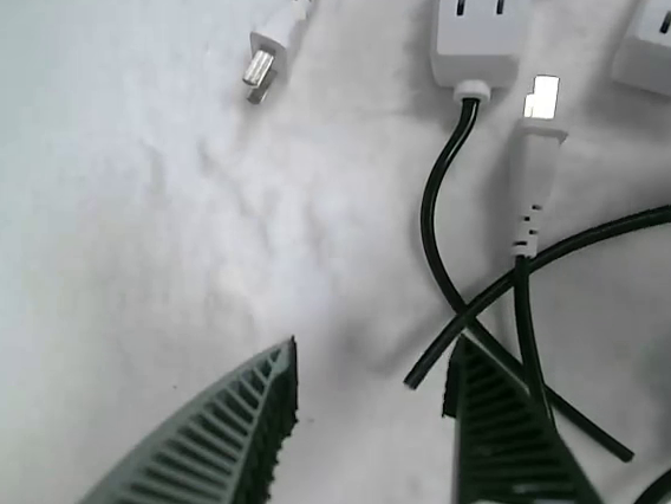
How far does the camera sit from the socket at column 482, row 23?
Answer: 14.6 centimeters
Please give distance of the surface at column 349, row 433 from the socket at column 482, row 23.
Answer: 11.7 centimeters
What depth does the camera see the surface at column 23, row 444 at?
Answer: 17.0 centimeters
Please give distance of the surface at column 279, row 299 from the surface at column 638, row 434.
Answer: 9.9 centimeters
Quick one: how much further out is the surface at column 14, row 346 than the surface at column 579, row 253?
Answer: 3.3 centimeters
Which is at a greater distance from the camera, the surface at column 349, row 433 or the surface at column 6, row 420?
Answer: the surface at column 6, row 420
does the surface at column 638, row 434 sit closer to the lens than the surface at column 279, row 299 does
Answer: yes
